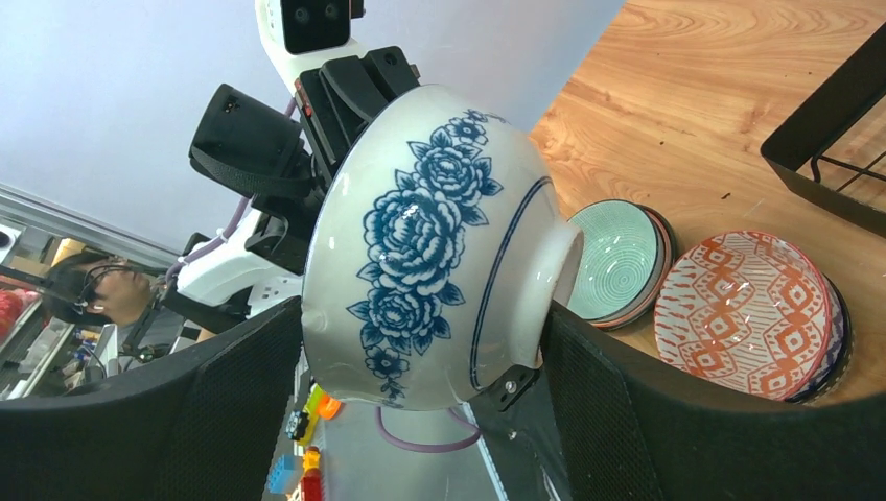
The gap between the jaw tips and the bowl at (444, 249) is about four centimetres.
